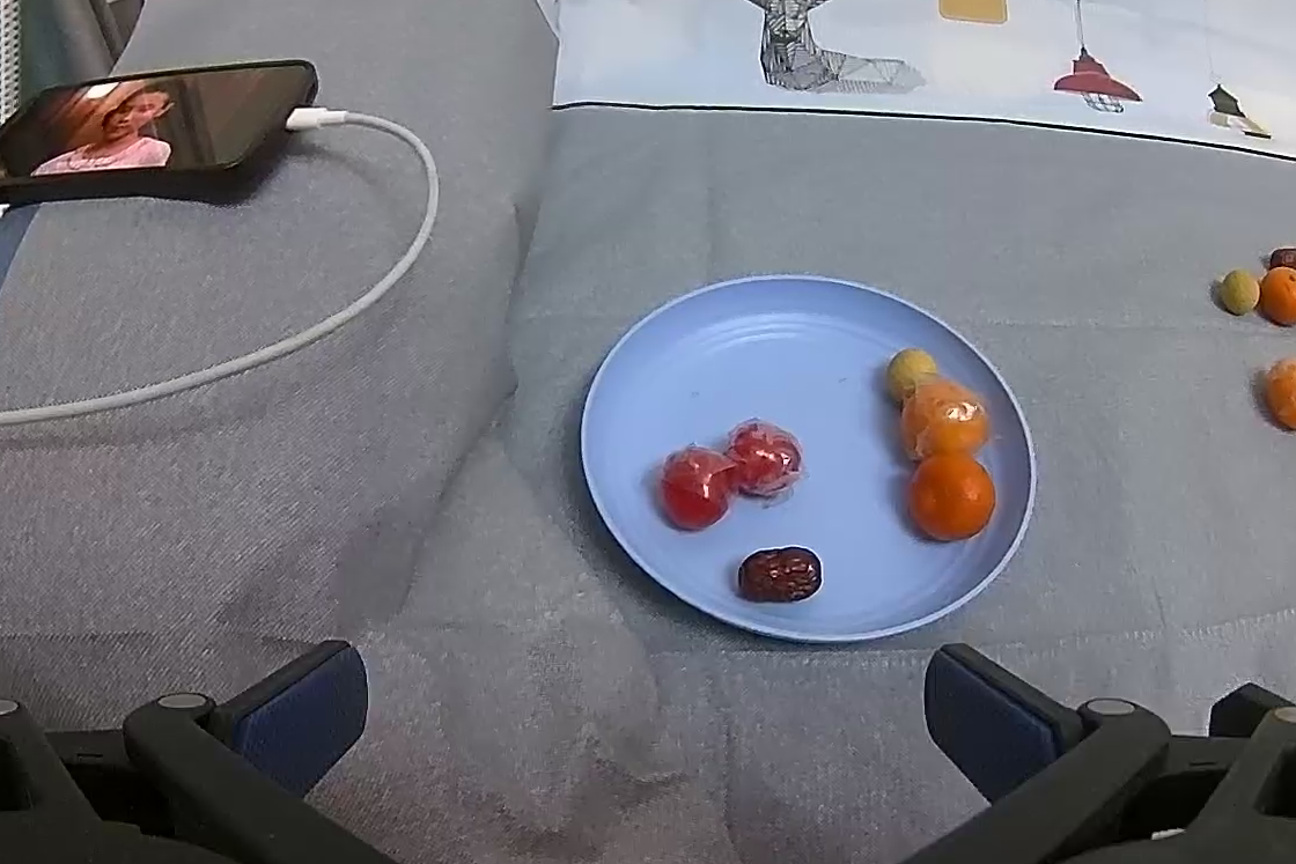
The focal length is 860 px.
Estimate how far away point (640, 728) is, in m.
0.290
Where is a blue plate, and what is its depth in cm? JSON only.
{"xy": [677, 375], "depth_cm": 41.0}
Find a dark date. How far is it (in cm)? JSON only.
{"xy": [778, 576], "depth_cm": 33.1}
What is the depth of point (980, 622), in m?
0.335
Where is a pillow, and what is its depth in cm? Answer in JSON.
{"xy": [215, 317], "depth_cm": 25.0}
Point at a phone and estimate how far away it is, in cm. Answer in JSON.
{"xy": [140, 132], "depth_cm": 28.0}
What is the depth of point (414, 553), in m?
0.282
